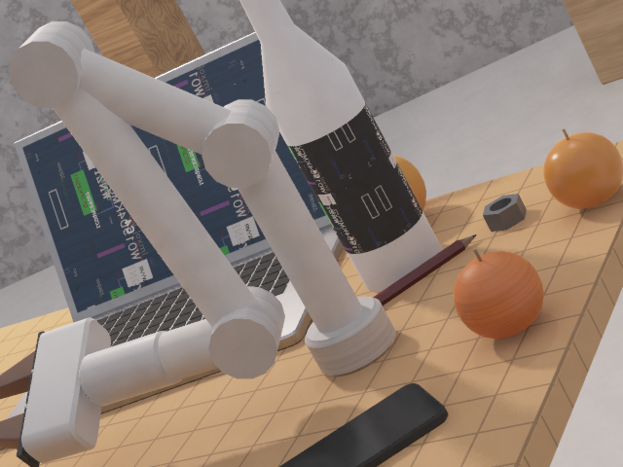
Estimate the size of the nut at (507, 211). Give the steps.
Physical size ≈ 3.6 cm
Endpoints: (486, 222), (523, 203)
Apparent size = √((523 − 486)² + (222 − 203)²) = 42 px
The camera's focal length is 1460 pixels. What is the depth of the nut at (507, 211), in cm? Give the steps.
Depth = focal length × physical size ÷ apparent size = 1460 × 3.6 ÷ 42 = 125.1 cm
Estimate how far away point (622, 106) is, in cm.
357.2
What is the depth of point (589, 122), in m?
3.589
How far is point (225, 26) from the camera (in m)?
4.490
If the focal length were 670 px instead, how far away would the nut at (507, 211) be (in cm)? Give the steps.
Depth = focal length × physical size ÷ apparent size = 670 × 3.6 ÷ 42 = 57.4 cm
